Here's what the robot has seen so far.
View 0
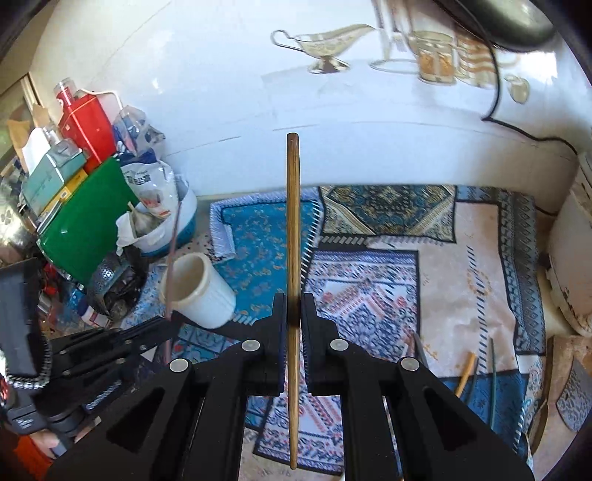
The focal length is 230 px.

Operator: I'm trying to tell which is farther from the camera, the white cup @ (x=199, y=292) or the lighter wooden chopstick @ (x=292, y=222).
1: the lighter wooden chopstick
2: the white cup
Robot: 2
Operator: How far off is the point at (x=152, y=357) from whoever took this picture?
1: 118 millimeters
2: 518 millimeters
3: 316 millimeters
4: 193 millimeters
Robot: 3
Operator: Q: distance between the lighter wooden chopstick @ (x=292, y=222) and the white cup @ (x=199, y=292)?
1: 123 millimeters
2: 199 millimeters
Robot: 2
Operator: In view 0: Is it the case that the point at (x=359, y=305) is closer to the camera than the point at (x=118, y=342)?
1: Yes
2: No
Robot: 2
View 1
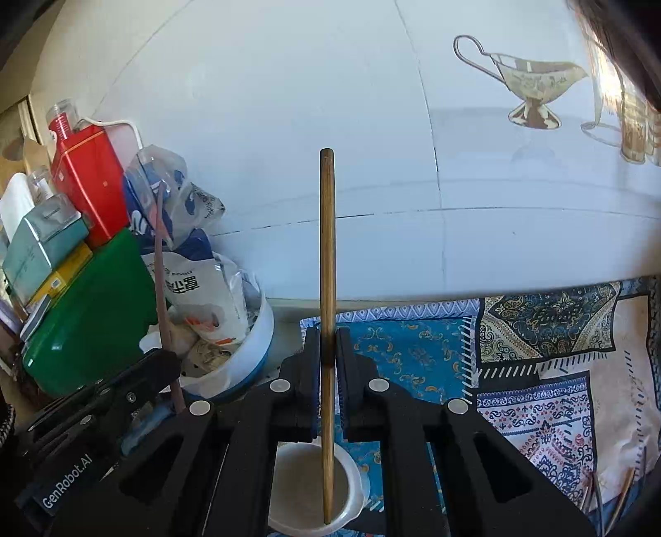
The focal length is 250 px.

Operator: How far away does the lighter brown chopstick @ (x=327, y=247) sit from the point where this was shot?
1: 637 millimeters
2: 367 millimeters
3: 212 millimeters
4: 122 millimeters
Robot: 4
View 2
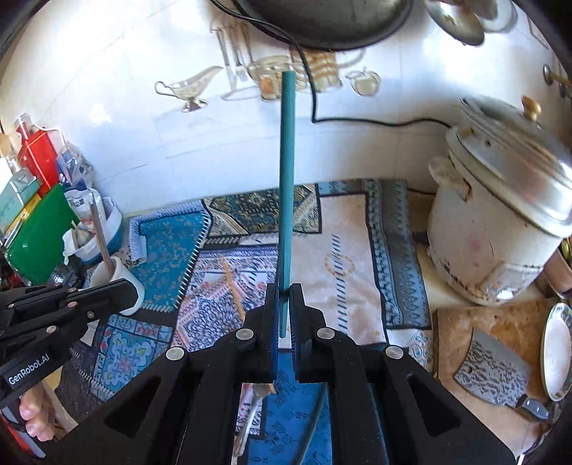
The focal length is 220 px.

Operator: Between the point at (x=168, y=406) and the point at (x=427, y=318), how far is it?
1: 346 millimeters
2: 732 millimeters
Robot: 1
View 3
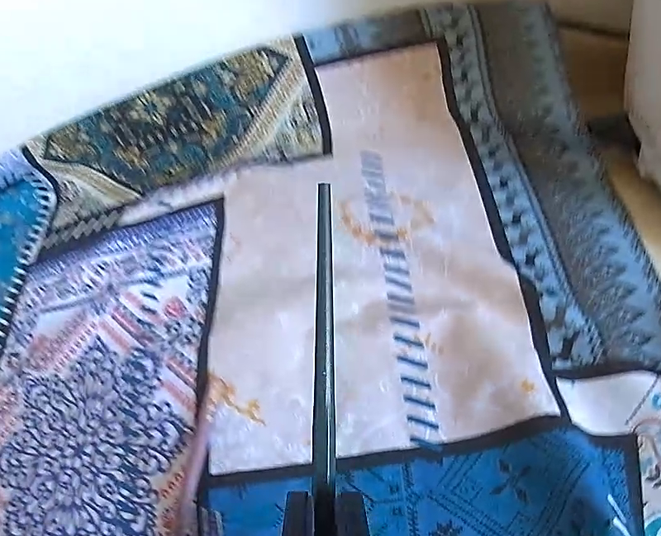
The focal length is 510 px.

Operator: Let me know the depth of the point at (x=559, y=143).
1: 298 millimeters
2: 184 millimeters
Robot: 1
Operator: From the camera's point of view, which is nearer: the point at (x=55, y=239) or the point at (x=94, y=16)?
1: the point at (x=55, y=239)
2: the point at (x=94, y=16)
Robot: 2
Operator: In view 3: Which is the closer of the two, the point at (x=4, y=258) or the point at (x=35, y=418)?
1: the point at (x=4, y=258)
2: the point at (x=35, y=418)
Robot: 2
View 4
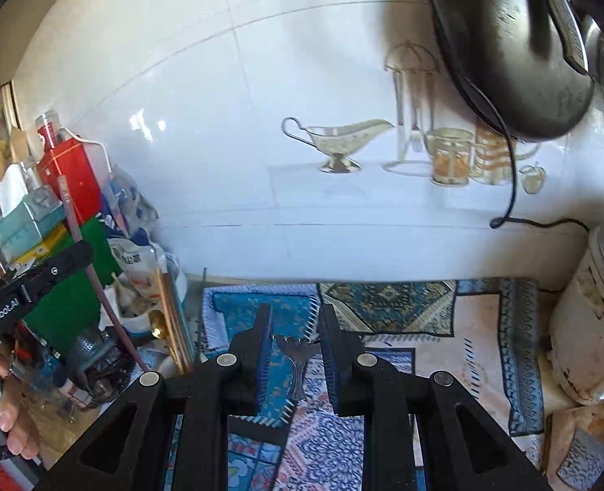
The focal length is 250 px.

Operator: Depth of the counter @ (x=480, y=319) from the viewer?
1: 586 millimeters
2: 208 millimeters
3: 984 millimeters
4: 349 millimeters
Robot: 4
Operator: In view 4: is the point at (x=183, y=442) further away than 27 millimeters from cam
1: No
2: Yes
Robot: 2
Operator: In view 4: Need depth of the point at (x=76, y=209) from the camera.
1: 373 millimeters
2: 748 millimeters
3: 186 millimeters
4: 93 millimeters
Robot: 1
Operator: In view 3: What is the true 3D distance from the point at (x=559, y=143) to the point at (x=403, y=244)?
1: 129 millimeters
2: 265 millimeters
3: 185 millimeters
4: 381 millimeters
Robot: 1
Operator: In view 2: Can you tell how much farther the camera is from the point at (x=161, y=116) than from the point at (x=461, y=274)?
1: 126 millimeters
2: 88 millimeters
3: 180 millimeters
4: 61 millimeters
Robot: 2
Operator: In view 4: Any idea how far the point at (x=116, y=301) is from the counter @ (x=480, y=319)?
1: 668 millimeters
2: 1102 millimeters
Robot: 1
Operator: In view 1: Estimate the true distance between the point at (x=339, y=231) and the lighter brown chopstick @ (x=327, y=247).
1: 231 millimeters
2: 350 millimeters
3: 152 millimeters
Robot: 3
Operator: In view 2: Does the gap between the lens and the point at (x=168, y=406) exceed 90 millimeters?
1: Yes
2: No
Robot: 2
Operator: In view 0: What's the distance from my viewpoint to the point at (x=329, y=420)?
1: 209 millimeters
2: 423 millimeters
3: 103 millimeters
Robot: 1
